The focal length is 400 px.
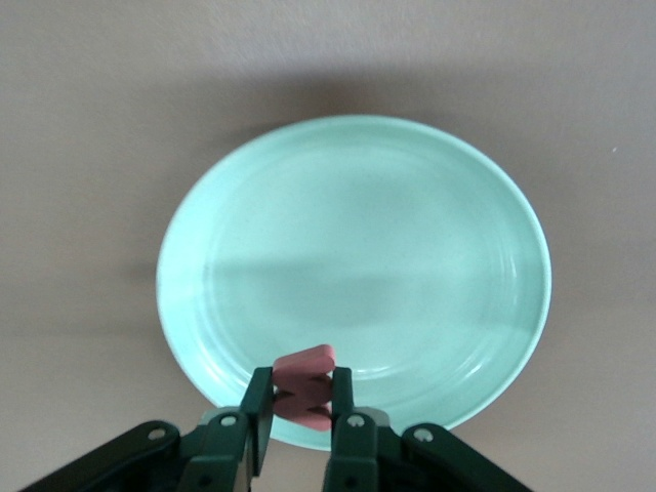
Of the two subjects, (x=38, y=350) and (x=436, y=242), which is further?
(x=38, y=350)

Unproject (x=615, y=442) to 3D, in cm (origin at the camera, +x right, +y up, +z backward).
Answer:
(19.7, -13.5, -27.2)

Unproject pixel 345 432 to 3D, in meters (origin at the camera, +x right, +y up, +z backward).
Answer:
(0.004, -0.053, -0.113)

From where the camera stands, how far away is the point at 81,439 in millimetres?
280

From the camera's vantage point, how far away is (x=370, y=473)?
0.295ft

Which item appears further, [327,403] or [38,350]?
[38,350]

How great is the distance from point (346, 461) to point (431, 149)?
0.437 feet

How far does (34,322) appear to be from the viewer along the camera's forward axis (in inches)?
9.43

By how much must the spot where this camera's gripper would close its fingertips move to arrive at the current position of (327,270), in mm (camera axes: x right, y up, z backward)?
(9, 47, -53)

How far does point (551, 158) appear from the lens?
7.69 inches

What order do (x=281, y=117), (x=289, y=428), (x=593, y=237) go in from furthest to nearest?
(x=289, y=428), (x=593, y=237), (x=281, y=117)

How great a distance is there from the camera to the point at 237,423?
0.383ft

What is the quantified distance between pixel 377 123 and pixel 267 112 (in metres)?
0.06

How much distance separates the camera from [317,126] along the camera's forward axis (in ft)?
0.55

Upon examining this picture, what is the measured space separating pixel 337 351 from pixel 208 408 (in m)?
0.10

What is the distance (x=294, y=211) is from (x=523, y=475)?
0.850 ft

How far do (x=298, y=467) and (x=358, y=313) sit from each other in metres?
0.14

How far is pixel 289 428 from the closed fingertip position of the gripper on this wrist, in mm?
94

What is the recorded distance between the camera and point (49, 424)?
0.902ft

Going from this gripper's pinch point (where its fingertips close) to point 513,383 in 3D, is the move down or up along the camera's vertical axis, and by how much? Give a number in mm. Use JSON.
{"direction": "down", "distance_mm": 28}

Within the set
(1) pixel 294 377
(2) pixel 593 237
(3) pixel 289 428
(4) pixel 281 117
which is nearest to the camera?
(1) pixel 294 377

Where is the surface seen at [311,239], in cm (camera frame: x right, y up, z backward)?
(-1.0, 0.4, -21.0)

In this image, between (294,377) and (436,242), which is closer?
(294,377)

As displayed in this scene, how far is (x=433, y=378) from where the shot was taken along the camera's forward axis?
9.47 inches

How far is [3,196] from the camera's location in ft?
0.68

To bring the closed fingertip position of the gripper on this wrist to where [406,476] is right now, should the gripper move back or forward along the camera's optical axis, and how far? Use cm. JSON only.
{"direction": "back", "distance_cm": 5.9}

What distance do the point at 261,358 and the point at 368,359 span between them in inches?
2.54
